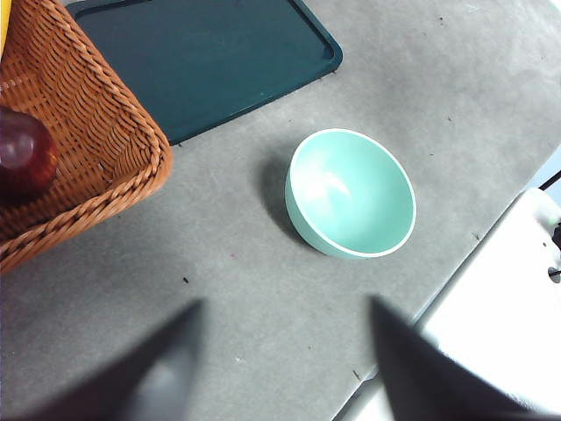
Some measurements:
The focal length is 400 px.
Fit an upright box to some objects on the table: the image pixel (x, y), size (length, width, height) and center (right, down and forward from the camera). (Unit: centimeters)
- mint green bowl: [346, 195], [11.9, 11.2, 5.2], [5.6, -0.9, 36.3] cm

